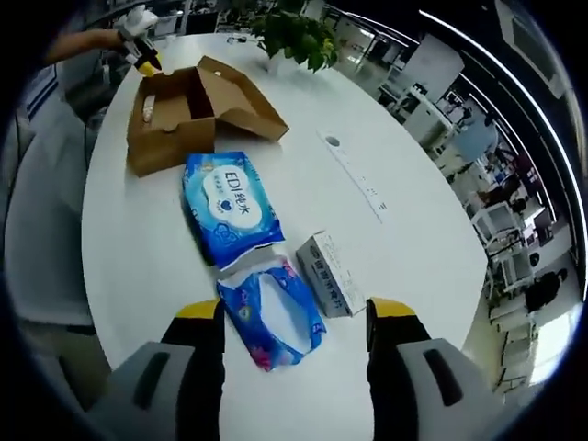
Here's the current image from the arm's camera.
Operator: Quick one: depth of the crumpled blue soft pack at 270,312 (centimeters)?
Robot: 18.7 cm
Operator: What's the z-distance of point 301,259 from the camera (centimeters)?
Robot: 28.2 cm
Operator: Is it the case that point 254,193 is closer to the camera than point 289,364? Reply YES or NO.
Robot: NO
